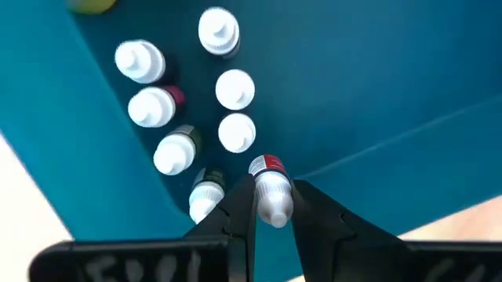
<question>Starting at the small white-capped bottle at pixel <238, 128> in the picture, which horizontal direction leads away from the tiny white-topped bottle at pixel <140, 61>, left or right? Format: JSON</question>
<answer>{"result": "right"}</answer>
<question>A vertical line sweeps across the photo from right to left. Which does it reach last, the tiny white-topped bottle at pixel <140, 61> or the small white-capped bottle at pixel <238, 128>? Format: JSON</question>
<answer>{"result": "the tiny white-topped bottle"}</answer>
